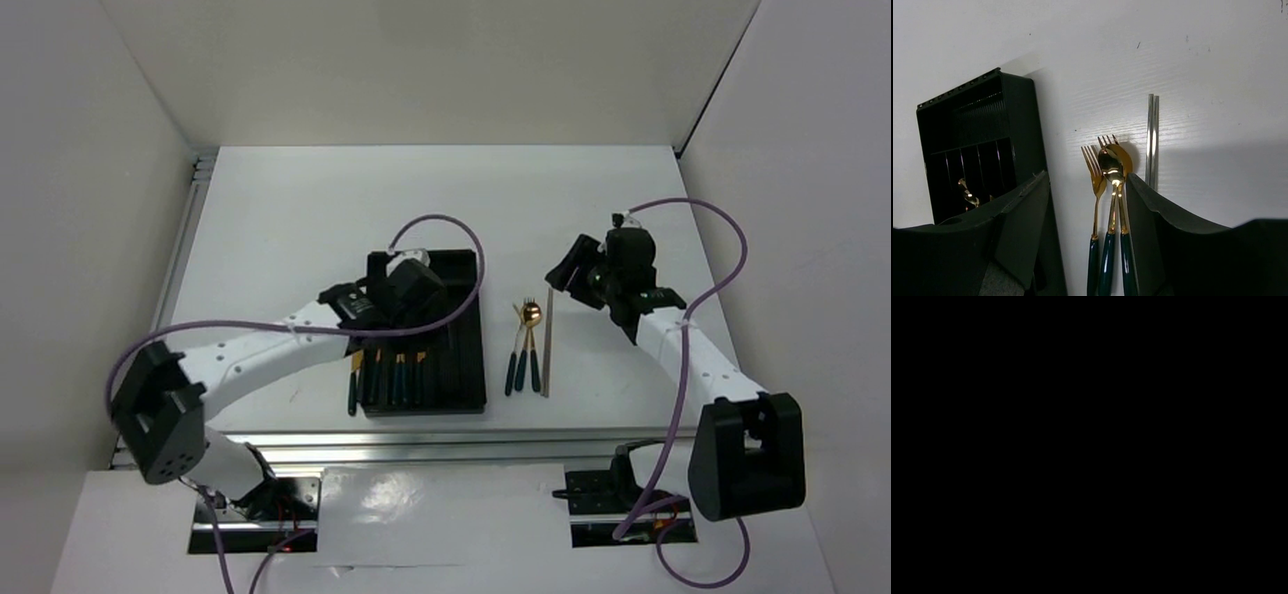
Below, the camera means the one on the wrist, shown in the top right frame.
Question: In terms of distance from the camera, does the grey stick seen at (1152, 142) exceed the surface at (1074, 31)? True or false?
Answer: false

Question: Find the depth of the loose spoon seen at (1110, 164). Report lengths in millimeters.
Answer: 244 millimeters

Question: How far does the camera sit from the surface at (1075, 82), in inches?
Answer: 11.3 inches

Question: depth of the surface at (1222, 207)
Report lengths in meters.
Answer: 0.215 meters

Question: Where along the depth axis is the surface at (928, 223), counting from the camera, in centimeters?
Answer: 50.4 centimeters

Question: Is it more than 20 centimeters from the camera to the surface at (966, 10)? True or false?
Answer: true

